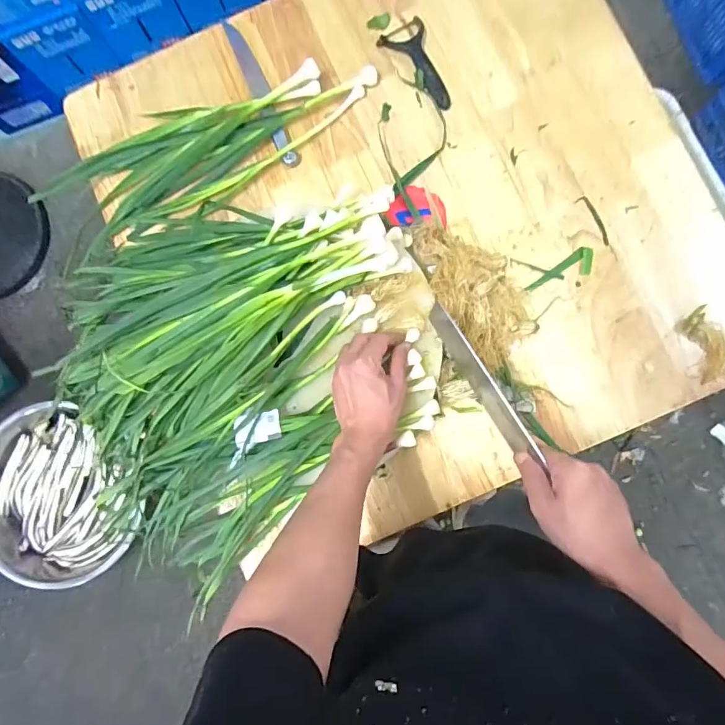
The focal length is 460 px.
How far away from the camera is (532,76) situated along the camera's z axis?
25.63 inches

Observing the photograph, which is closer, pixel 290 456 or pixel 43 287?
pixel 290 456

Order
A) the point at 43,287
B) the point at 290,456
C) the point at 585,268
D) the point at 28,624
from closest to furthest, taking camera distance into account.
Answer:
the point at 290,456 < the point at 585,268 < the point at 28,624 < the point at 43,287

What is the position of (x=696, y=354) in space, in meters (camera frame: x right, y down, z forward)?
(0.435, -0.010, 0.602)

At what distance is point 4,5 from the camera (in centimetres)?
110.1

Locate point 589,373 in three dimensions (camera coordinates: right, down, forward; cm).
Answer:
(30.2, 1.5, 61.4)

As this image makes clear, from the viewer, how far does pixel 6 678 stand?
1.26 m

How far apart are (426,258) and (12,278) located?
1388 millimetres

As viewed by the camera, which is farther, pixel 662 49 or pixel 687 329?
pixel 662 49

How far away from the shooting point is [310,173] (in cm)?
66.0

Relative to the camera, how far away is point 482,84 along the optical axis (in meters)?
0.65

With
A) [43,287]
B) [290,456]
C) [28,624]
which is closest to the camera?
[290,456]

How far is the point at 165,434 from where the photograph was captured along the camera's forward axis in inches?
22.75

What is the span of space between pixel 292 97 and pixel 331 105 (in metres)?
0.06

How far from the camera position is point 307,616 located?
13.33 inches

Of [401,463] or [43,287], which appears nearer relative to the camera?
[401,463]

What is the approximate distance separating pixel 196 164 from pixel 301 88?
180 mm

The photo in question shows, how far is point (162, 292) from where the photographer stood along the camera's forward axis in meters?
0.56

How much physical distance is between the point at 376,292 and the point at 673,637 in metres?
0.43

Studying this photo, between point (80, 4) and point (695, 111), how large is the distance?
171.1 centimetres

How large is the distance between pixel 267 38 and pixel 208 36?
3.37 inches

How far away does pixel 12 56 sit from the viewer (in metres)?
1.21

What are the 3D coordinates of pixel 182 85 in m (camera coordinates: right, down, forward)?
(-0.266, -0.410, 0.681)
